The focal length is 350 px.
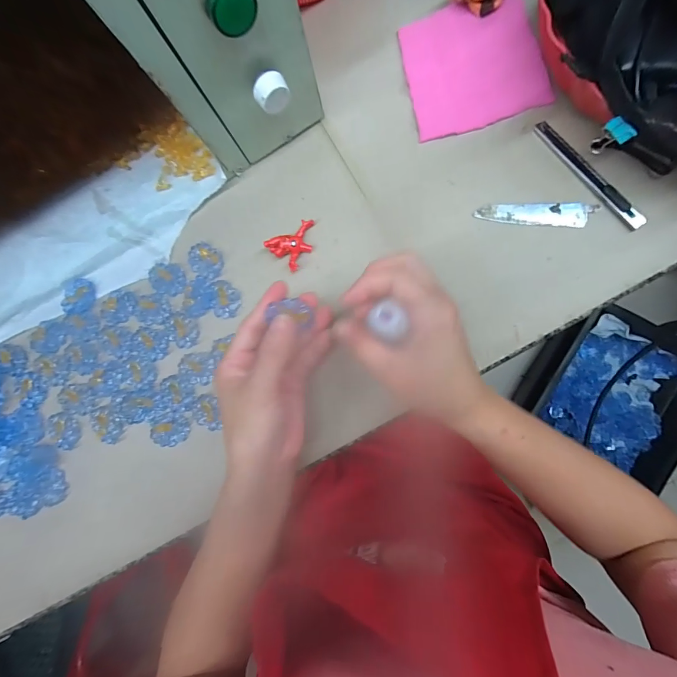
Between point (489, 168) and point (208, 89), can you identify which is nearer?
point (208, 89)

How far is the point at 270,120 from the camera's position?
302 millimetres

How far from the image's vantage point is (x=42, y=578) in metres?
0.436

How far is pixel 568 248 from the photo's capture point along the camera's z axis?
308 millimetres

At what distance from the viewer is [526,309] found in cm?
31.1

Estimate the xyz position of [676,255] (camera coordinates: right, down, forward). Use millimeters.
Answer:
(290, -71, 299)

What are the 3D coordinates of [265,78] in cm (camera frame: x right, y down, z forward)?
(-5.3, -18.8, 25.3)

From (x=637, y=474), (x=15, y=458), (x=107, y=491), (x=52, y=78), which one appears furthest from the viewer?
(x=637, y=474)

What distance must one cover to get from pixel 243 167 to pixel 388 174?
14.1 centimetres

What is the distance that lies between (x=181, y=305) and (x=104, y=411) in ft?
0.416

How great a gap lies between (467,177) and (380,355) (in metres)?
0.205

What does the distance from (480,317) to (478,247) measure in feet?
0.211

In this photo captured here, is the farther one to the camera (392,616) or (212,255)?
(212,255)

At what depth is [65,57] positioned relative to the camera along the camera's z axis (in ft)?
0.986

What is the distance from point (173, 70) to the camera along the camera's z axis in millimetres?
225

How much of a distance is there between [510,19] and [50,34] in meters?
0.401

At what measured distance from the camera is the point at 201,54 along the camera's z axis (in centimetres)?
22.6

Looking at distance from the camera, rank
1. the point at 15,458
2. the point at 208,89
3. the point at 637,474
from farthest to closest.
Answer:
the point at 637,474, the point at 15,458, the point at 208,89

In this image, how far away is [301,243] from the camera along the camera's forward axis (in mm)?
326

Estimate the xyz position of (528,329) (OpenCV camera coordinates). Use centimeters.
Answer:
(16.9, -0.8, 31.0)

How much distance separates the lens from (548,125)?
314mm

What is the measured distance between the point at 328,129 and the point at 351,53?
7.7cm
